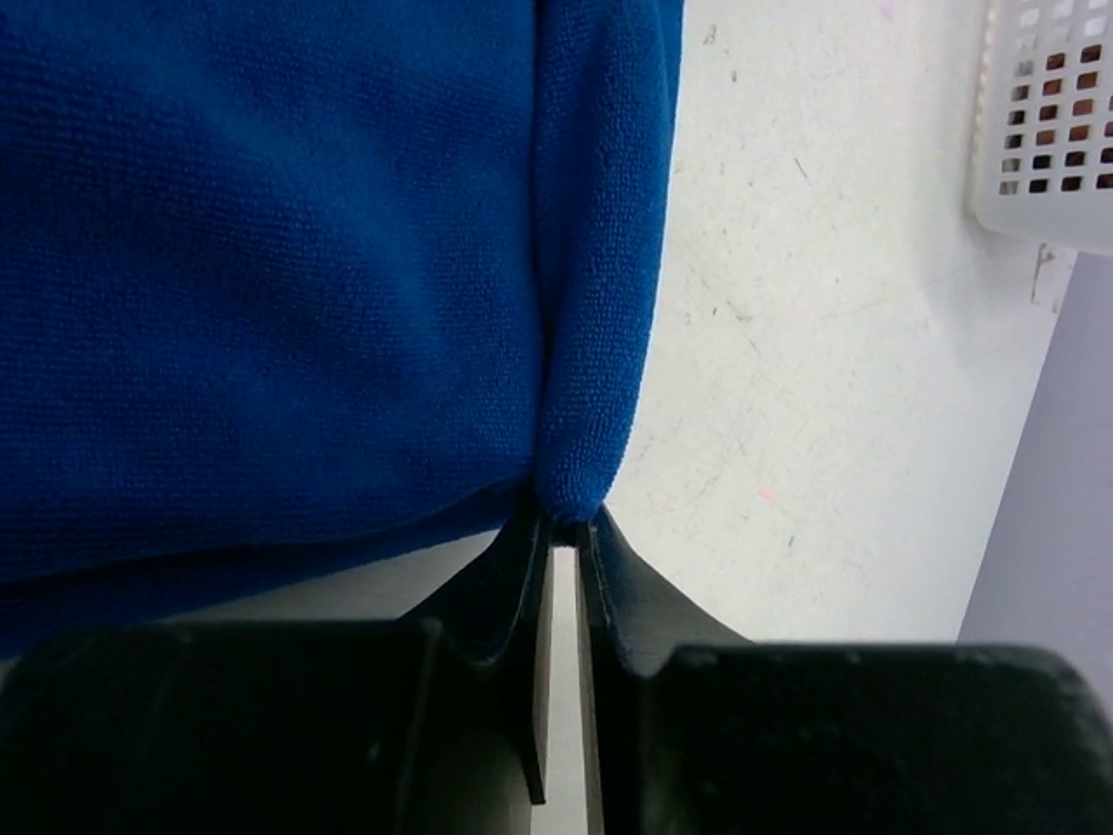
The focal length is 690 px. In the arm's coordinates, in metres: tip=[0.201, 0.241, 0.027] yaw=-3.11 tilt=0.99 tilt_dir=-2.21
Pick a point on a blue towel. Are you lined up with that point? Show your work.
Blue towel: pixel (331, 247)
Where the gripper would land if lowered vertically: (502, 491)
Error right in the image ~ -0.050 m
Error up in the image ~ 0.053 m
Image right, in the arm's axes = (cos(yaw), sin(yaw)) = (cos(-3.11), sin(-3.11)) = (-1.000, -0.032)
Image up, in the arm's axes = (-sin(yaw), cos(yaw)) = (0.032, -1.000)
Move = error right * image right + error up * image up = -0.050 * (-1.000, -0.032) + 0.053 * (0.032, -1.000) = (0.052, -0.051) m
New position = tip + move = (0.201, 0.241) + (0.052, -0.051) = (0.253, 0.190) m
Length of the move = sqrt(0.052**2 + (-0.051)**2) = 0.073 m
Lined up (within 0.02 m)? 0.073 >= 0.02, so no
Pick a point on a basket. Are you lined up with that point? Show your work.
Basket: pixel (1040, 183)
Where the gripper would land if lowered vertically: (502, 491)
Error right in the image ~ 0.288 m
Error up in the image ~ 0.103 m
Image right, in the arm's axes = (cos(yaw), sin(yaw)) = (cos(-3.11), sin(-3.11)) = (-1.000, -0.032)
Image up, in the arm's axes = (-sin(yaw), cos(yaw)) = (0.032, -1.000)
Move = error right * image right + error up * image up = 0.288 * (-1.000, -0.032) + 0.103 * (0.032, -1.000) = (-0.285, -0.112) m
New position = tip + move = (0.201, 0.241) + (-0.285, -0.112) = (-0.084, 0.129) m
Length of the move = sqrt((-0.285)**2 + (-0.112)**2) = 0.306 m
Lined up (within 0.02 m)? 0.306 >= 0.02, so no
